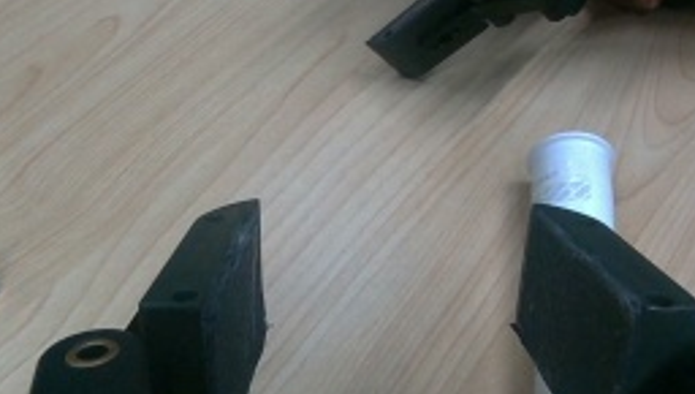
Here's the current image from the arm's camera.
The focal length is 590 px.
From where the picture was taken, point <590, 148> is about 7.1 in away.
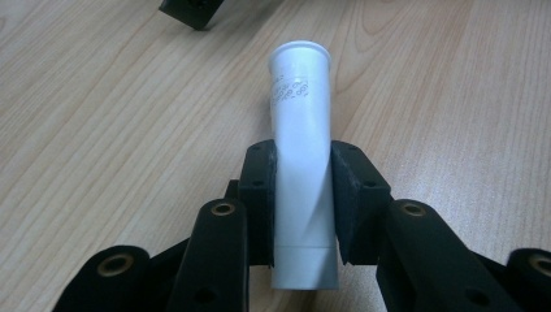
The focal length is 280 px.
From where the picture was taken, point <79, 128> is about 5.5 in away.
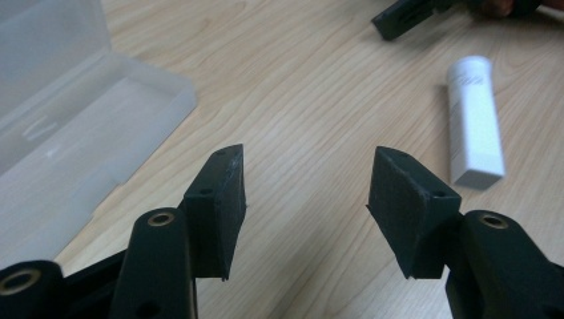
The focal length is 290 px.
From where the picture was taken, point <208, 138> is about 7.1 in away.
